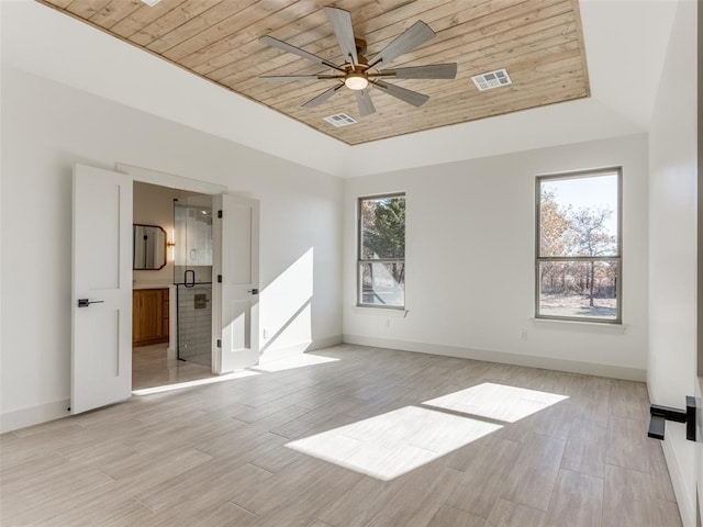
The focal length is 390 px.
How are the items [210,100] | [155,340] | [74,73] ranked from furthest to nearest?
[155,340] > [210,100] > [74,73]

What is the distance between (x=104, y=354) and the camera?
12.2ft

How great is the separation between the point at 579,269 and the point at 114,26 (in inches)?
224

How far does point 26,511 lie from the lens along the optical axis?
2150mm

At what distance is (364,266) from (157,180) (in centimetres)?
377

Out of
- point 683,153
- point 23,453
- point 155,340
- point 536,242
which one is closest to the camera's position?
point 683,153

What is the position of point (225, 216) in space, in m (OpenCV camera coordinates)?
(-1.62, -0.60, 4.97)

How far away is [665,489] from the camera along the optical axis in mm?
2395

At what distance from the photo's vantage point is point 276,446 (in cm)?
297

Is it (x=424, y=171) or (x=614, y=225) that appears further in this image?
(x=424, y=171)

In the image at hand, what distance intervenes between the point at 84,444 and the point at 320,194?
15.5 ft

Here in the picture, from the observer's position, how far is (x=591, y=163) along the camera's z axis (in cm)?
496

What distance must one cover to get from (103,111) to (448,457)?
4.41 metres

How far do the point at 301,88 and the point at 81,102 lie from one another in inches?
83.7

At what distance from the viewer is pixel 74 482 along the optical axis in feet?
8.00

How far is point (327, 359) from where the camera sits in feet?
19.0

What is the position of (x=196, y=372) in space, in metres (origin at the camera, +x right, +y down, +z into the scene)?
(-2.02, 1.42, 5.03)

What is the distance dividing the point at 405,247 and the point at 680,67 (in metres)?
4.42

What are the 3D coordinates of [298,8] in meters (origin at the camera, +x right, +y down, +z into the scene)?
(-0.40, -1.94, 2.93)

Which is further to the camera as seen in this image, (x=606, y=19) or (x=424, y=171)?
(x=424, y=171)

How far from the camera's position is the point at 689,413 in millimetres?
957

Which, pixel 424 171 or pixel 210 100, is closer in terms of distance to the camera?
pixel 210 100

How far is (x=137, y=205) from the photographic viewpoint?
6914 millimetres
